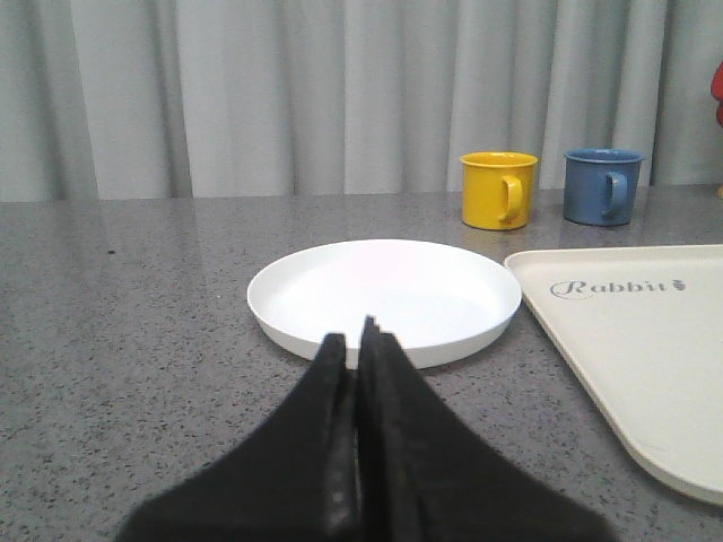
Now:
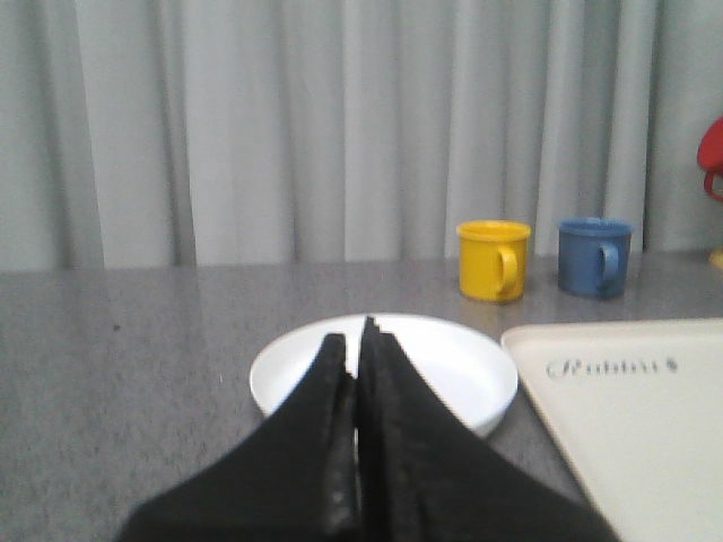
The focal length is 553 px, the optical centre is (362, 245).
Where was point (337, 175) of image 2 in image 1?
[337, 104]
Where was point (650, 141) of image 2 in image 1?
[663, 70]
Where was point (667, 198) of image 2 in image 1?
[677, 130]
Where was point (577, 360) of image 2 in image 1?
[582, 282]
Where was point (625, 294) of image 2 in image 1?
[630, 223]
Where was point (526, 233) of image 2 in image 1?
[533, 162]
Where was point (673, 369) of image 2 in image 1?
[680, 290]
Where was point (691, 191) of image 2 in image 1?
[703, 123]
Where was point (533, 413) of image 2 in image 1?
[537, 326]
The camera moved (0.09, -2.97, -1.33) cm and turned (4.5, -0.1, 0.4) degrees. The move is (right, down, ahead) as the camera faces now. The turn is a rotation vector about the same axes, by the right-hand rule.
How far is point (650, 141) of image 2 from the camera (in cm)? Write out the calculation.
In image 1: (663, 70)
Lens distortion: small
Corrected for the turn = (663, 70) rotated by (-4.5, 0.1, -0.4) degrees = (657, 115)
Shift in y = 115 − 141 = -26 px
Pixels from centre = 115 − 245 = -130 px
Depth = (focal length × move down − pixels from centre × move ahead) ÷ shift = (553 × (-2.97) − (-130) × (-1.33)) ÷ (-26) = (-1642.41 − 172.9) ÷ (-26) = -1815.31 ÷ (-26) = 69.8 cm
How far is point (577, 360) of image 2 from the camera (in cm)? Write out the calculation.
In image 1: (582, 282)
Lens distortion: small
Corrected for the turn = (582, 282) rotated by (-4.5, 0.1, -0.4) degrees = (585, 324)
Shift in y = 324 − 360 = -36 px
Pixels from centre = 324 − 245 = 79 px
Depth = (focal length × move down − pixels from centre × move ahead) ÷ shift = (553 × (-2.97) − 79 × (-1.33)) ÷ (-36) = (-1642.41 − (-105.07)) ÷ (-36) = -1537.34 ÷ (-36) = 42.7 cm
